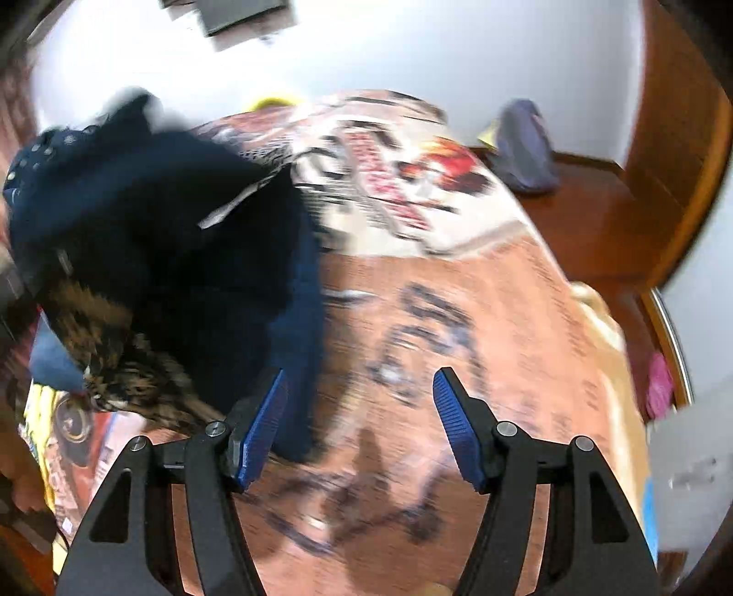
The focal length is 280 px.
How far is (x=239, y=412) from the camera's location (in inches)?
3.19

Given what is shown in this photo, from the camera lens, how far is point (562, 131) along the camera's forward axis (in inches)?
41.18

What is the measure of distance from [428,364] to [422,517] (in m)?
0.119

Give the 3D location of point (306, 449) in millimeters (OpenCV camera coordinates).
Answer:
(-36, 105, 182)

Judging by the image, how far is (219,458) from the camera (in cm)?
6.4

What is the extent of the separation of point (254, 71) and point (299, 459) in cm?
147.8

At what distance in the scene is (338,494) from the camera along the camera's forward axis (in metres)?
0.161

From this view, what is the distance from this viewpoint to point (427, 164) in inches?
16.34

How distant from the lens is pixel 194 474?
0.053 m

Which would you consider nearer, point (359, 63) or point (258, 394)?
point (258, 394)

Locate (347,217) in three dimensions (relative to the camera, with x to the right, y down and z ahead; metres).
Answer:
(-0.012, -0.101, 0.325)

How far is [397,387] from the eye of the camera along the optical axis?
21.3 centimetres

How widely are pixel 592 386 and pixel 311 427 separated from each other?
22.2 centimetres

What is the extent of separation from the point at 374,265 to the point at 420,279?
0.050m

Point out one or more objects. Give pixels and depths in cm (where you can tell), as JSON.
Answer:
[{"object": "sweater", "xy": [151, 239]}, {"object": "grey-purple bag", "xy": [527, 147], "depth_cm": 95.5}, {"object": "bedcover", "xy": [504, 321], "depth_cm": 21.9}, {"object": "wooden floor", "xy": [596, 220]}]

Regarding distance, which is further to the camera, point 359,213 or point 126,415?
point 359,213

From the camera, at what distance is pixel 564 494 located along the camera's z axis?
50 millimetres

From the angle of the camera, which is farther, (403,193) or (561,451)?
(403,193)
